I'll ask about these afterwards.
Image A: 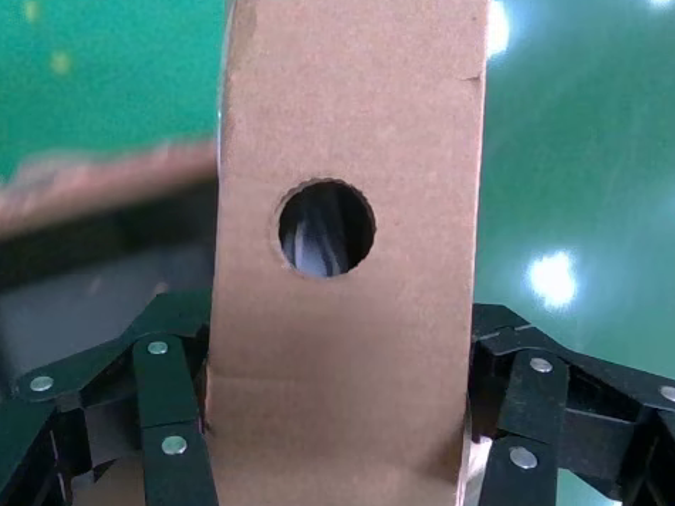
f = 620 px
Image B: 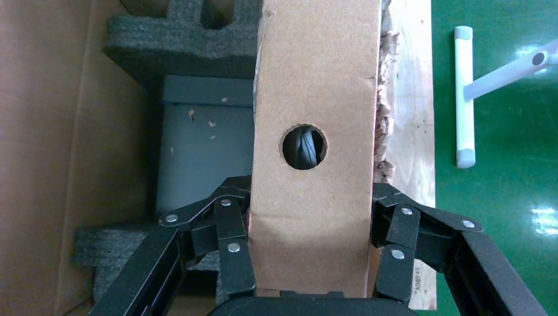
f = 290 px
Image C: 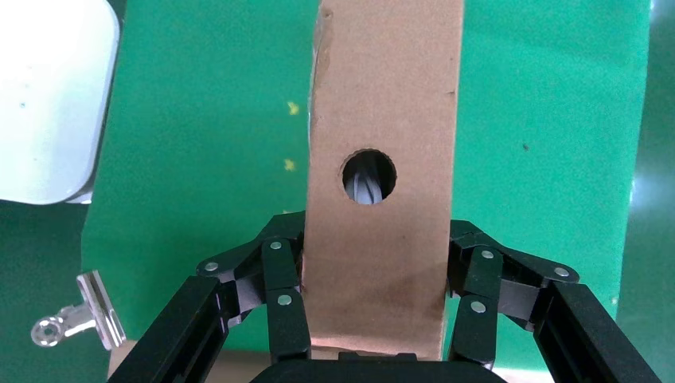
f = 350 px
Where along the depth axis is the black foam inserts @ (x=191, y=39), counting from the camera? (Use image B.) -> ~350 millimeters
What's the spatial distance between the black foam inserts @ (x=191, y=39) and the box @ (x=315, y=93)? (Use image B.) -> ~290 millimeters
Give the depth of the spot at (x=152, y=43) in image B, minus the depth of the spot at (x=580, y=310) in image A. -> -352 millimeters
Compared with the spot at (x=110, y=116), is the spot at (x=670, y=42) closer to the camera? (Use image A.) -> No
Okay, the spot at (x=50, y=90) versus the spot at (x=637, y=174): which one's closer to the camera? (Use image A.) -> The spot at (x=50, y=90)
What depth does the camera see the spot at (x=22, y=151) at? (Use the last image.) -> ~340 millimeters
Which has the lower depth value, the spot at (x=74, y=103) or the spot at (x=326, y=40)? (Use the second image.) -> The spot at (x=326, y=40)
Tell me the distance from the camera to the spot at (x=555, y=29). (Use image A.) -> ~680 millimeters
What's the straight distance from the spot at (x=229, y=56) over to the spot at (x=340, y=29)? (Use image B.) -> ~265 millimeters
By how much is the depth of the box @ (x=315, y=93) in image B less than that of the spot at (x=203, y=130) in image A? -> 447 millimeters
